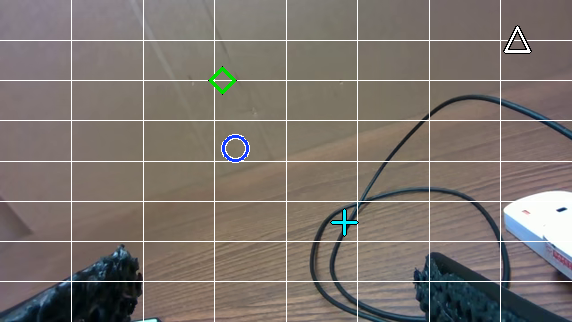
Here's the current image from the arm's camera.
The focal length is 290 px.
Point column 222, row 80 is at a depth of 61.0 cm.
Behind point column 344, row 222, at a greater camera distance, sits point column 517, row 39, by 11.6 cm.
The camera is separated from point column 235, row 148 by 67.5 cm.
